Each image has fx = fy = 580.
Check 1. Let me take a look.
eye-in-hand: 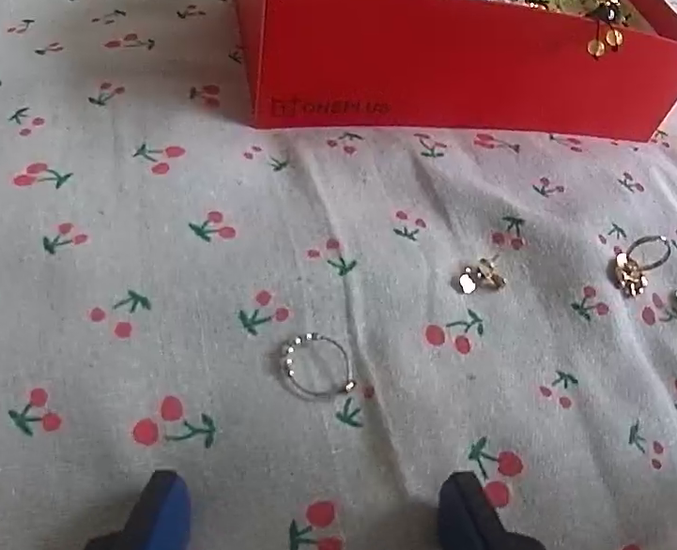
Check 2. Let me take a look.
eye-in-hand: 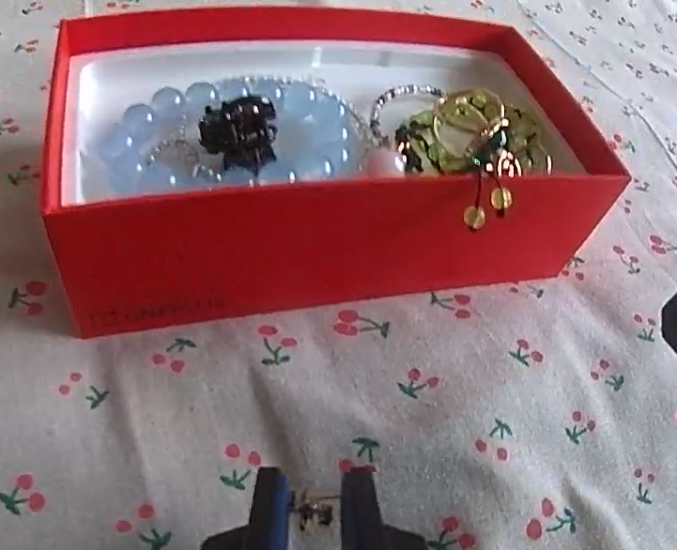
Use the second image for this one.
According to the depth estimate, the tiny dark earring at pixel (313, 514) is 14.0 centimeters from the camera.
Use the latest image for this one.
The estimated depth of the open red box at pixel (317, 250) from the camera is 16.0 centimeters.
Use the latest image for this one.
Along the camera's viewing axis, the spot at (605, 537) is 14.7 centimeters out.
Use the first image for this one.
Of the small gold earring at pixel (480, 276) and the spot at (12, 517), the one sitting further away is the small gold earring at pixel (480, 276).
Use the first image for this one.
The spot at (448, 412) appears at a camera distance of 13.6 centimeters.
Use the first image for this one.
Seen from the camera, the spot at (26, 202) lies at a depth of 14.8 centimeters.
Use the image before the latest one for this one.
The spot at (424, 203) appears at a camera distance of 17.8 centimeters.
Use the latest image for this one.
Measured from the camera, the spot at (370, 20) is 20.6 centimeters away.
